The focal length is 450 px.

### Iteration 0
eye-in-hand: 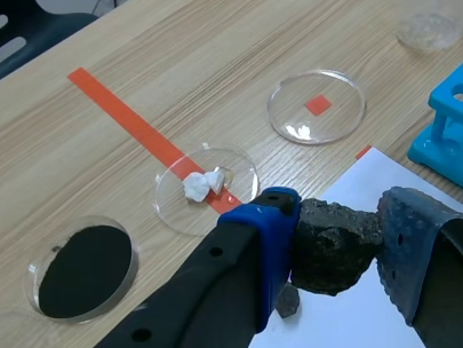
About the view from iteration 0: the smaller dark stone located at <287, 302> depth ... 0.304 m
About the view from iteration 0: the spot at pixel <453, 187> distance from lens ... 0.340 m

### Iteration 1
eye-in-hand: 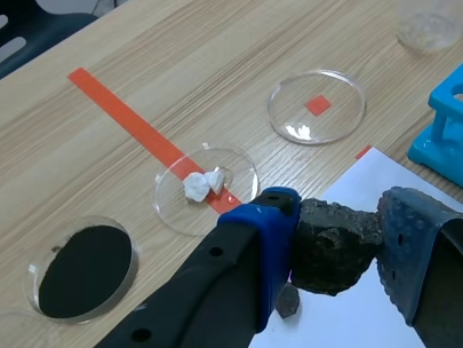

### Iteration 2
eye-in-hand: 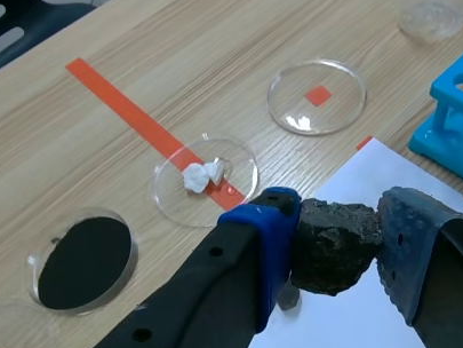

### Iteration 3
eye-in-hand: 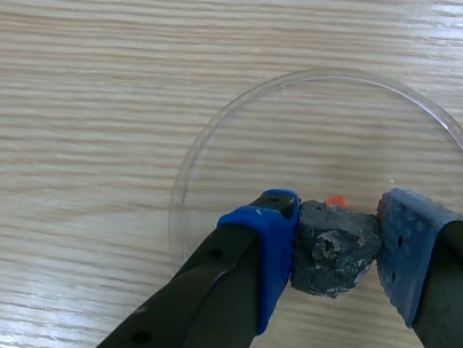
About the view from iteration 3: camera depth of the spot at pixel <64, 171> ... 0.156 m
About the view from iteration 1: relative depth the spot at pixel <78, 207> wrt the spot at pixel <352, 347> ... 0.126 m
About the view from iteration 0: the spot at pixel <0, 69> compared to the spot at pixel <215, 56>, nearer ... the spot at pixel <215, 56>
